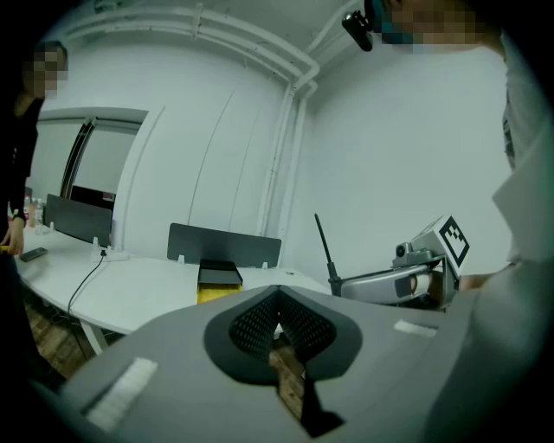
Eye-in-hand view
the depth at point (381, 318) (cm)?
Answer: 4.1 cm
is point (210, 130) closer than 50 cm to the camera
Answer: no
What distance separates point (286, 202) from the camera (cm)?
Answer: 115.0 cm
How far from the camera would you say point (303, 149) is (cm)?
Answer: 132.6 cm
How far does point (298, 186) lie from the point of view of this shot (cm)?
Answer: 127.6 cm
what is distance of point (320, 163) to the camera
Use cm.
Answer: 120.7 cm
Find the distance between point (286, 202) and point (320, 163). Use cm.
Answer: 55.2 cm
